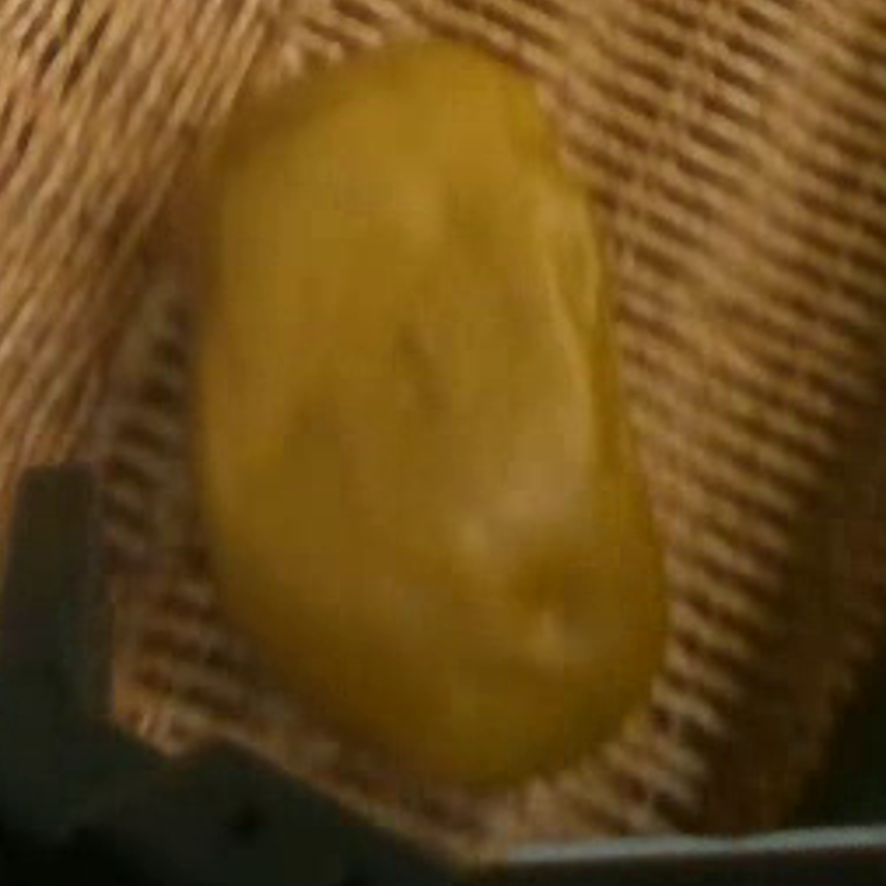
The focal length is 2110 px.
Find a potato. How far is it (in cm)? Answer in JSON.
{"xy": [432, 397], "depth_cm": 24.7}
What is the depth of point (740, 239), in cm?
30.3
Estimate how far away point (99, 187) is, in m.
0.298
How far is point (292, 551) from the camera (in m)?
0.245
